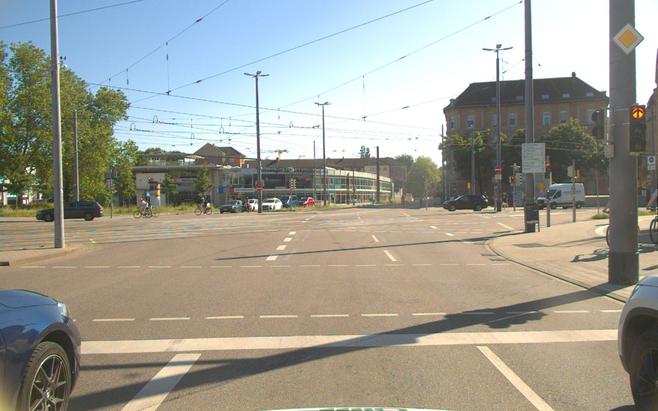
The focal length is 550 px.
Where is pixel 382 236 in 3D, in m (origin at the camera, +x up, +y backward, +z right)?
(-1.33, -22.62, 1.97)

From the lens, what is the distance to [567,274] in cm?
1164

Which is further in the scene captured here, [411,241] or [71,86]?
[71,86]

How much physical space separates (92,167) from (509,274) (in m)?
71.0

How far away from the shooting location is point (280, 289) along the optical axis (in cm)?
960

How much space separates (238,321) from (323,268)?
5.85m

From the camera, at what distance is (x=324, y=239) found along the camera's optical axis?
2082 cm

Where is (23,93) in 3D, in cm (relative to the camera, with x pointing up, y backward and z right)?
(1254, -6677, -3749)

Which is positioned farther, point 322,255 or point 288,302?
point 322,255

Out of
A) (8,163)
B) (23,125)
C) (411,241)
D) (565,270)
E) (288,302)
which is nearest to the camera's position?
(288,302)

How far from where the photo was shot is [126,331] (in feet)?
21.4

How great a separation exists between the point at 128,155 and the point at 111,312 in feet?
254

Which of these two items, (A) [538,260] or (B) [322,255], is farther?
(B) [322,255]

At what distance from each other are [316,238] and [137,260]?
863 cm

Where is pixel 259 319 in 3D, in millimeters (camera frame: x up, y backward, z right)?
(-1459, -7220, -975)

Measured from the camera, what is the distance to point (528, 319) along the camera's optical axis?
730 cm

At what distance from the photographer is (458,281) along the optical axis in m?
10.8

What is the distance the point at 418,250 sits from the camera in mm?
17151

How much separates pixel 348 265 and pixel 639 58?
733 centimetres

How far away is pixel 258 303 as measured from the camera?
8.33 m

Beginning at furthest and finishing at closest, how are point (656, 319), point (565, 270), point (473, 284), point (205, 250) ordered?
point (205, 250)
point (565, 270)
point (473, 284)
point (656, 319)

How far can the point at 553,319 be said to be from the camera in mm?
7309

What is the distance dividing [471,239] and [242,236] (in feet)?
29.4
